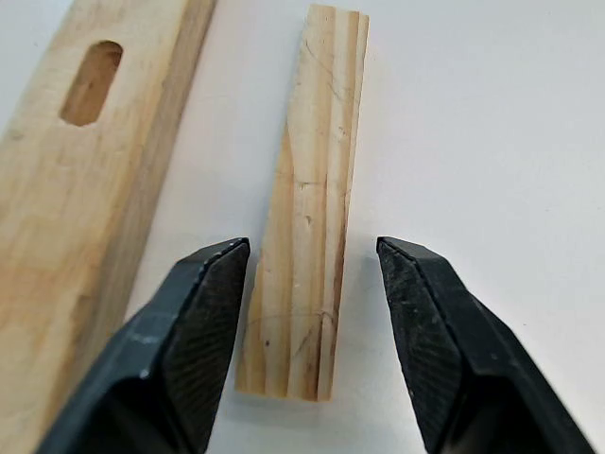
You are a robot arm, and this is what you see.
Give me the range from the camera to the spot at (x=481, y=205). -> 11.4 centimetres
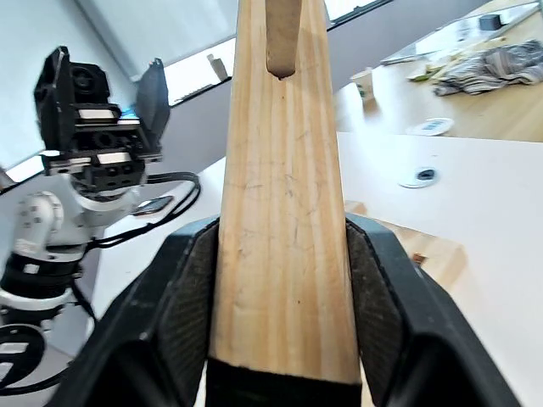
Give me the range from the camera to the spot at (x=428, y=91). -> 68.4 centimetres
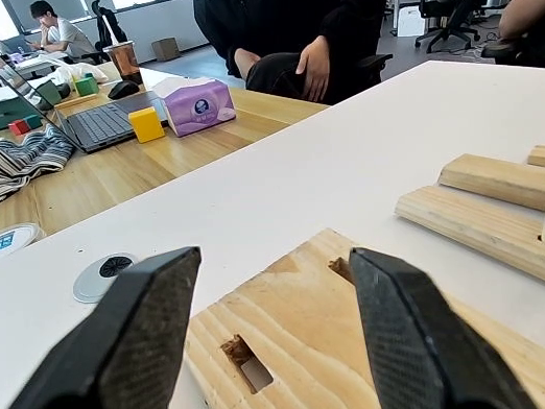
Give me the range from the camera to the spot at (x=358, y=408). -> 13.9 centimetres
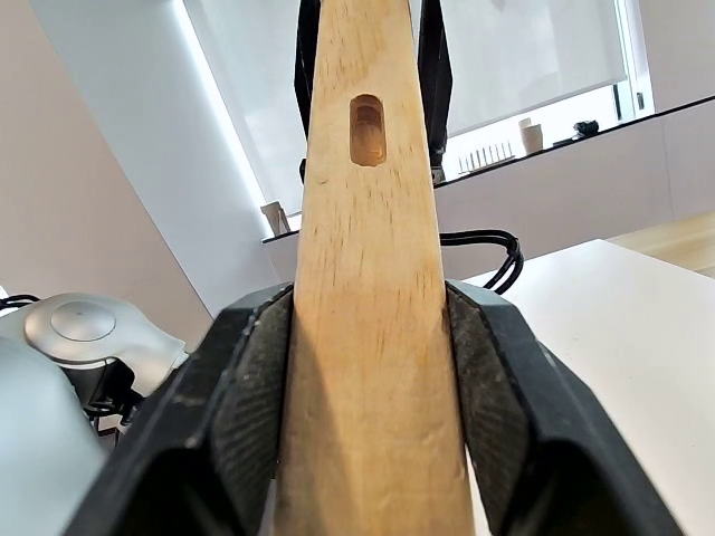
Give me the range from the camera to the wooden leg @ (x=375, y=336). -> 8.2 centimetres
